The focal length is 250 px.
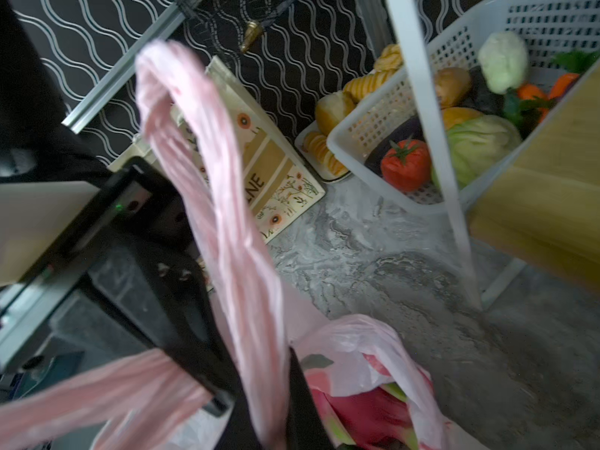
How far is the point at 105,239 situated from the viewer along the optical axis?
0.329ft

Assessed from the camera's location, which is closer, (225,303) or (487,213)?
(225,303)

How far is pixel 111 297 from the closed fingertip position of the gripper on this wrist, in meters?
0.070

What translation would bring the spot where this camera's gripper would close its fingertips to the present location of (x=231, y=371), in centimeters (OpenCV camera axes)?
(-2.0, 1.6, 2.1)

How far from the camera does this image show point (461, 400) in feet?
0.932

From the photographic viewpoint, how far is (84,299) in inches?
3.73

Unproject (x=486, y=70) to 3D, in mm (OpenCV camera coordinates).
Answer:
(278, -219, 408)

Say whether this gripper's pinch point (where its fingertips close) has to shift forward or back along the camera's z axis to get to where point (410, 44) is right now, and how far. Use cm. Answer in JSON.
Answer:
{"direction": "forward", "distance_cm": 2.3}

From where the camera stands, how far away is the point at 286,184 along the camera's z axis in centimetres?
51.9

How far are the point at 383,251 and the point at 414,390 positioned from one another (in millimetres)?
240

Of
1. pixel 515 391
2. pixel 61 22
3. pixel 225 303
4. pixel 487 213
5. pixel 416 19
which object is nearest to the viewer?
pixel 225 303

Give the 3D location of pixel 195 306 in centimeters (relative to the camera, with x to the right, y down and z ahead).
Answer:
(-5.9, 4.3, 13.5)

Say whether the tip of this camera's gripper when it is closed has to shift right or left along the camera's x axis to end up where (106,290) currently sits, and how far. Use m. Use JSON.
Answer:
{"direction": "left", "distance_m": 0.069}

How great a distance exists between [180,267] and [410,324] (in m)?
0.309

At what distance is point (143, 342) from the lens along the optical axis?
0.098 metres

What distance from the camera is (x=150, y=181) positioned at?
11.6 cm

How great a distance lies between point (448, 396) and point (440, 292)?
4.23 inches

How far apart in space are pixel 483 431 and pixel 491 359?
64 mm

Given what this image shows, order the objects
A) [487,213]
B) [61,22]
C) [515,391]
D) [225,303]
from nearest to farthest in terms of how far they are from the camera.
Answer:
[225,303]
[487,213]
[515,391]
[61,22]

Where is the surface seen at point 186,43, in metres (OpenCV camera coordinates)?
(-0.238, -0.357, 0.493)

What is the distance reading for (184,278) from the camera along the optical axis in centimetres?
13.8

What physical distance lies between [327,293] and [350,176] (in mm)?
240

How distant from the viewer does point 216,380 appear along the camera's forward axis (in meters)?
0.102

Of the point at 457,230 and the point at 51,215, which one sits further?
the point at 457,230

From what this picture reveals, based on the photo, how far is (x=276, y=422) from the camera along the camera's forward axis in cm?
6.6

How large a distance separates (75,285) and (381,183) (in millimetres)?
330

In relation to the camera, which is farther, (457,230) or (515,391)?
(515,391)
